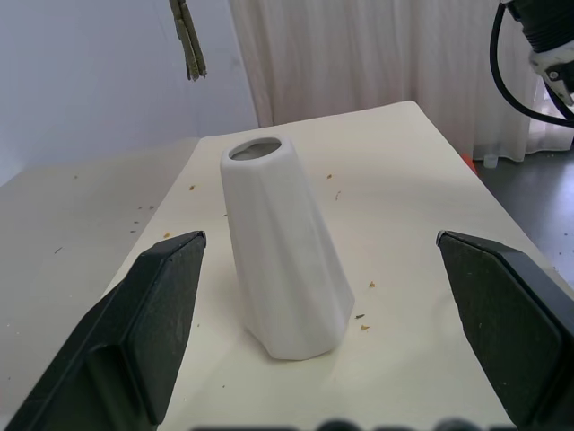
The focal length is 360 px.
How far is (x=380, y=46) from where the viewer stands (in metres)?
1.342

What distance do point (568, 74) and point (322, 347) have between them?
26.8 cm

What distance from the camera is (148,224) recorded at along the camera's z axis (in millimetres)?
452

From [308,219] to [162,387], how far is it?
0.140m

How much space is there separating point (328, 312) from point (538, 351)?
0.171 m

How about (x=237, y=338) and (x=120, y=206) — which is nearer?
(x=237, y=338)

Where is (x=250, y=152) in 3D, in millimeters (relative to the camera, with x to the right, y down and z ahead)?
(-21, -37, 203)

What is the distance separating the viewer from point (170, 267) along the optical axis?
0.254 feet

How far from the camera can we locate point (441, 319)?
250mm

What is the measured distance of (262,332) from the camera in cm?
23.5

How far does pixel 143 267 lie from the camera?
75 millimetres

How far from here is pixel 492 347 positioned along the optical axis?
0.077m

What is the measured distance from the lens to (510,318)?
0.071m

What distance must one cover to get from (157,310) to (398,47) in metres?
1.516

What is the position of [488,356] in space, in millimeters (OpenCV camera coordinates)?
(46, 32, 79)

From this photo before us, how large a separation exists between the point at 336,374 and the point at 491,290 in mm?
181

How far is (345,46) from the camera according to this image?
1.328m

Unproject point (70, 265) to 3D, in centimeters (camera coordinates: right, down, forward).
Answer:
(-25.4, 5.7, 41.0)

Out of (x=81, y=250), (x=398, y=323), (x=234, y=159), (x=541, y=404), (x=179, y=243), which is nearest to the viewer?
(x=541, y=404)

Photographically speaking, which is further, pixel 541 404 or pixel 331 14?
pixel 331 14

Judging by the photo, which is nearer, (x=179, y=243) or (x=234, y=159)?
(x=179, y=243)

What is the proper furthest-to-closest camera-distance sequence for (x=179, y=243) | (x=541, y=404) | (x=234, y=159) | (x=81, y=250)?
(x=81, y=250), (x=234, y=159), (x=179, y=243), (x=541, y=404)

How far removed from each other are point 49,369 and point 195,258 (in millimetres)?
43
